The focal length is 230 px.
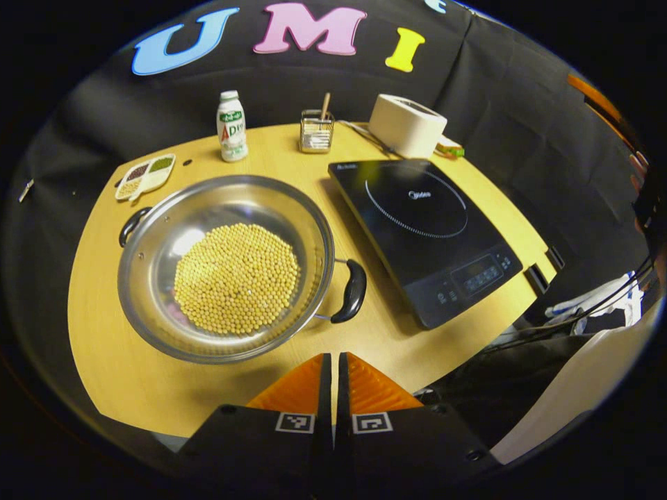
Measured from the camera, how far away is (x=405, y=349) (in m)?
0.25

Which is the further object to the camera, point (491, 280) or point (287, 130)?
point (287, 130)

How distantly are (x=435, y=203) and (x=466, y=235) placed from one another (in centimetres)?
8.3

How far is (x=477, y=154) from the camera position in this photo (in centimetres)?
83.9

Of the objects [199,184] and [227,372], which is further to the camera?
[199,184]

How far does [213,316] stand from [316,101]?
79.7cm

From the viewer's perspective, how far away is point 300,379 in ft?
0.32

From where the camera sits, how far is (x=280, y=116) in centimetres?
63.6

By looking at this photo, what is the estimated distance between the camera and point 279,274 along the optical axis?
286 millimetres

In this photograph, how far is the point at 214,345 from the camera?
20.6cm

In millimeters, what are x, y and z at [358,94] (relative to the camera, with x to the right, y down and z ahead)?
(92, -648, 626)

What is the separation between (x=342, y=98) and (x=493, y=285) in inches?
31.51

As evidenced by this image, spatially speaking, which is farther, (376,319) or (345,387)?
(376,319)

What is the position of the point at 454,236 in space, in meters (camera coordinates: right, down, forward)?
(0.189, -0.025, 0.313)

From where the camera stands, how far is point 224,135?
382mm

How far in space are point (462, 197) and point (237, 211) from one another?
1.332 feet

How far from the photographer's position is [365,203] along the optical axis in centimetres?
33.4

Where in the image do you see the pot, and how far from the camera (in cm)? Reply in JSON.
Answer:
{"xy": [226, 267], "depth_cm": 28.0}
